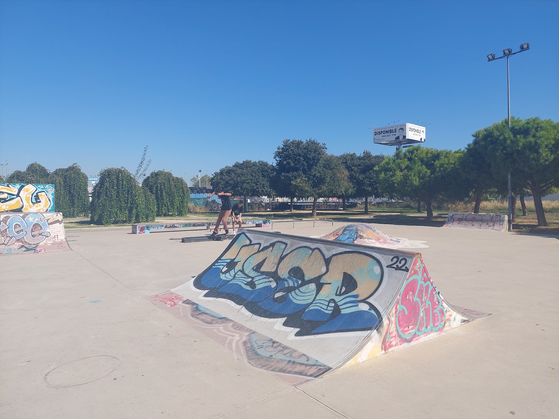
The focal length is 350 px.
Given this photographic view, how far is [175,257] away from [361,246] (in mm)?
7254

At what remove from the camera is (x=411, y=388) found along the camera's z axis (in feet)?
10.9

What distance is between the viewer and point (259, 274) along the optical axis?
6.36 m

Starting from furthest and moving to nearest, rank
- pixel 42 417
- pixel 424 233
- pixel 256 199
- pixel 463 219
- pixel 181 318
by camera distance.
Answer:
pixel 256 199, pixel 463 219, pixel 424 233, pixel 181 318, pixel 42 417

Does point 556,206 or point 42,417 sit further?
point 556,206

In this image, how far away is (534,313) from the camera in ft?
18.4

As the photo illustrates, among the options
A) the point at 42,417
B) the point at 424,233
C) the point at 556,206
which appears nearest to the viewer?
the point at 42,417

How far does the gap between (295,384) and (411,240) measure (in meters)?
13.3

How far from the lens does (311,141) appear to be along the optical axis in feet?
114

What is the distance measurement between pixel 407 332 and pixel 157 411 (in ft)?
9.74

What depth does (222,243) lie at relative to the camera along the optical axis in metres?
14.3

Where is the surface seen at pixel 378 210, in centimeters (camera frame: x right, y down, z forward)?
(1411, 10, 5003)

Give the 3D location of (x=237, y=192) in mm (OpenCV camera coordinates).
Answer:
(-4846, -1980, 40250)

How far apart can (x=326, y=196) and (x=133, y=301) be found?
30296mm

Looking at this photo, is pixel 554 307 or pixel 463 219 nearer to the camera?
pixel 554 307

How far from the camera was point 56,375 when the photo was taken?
3650 mm

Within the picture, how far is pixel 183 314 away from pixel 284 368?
243 cm

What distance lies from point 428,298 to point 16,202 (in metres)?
21.0

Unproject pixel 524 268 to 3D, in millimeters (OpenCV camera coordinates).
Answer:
(6573, 1579, 9375)

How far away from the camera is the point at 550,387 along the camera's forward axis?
11.0ft

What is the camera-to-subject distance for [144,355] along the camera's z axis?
161 inches

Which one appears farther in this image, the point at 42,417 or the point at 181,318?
the point at 181,318

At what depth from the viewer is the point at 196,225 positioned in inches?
795
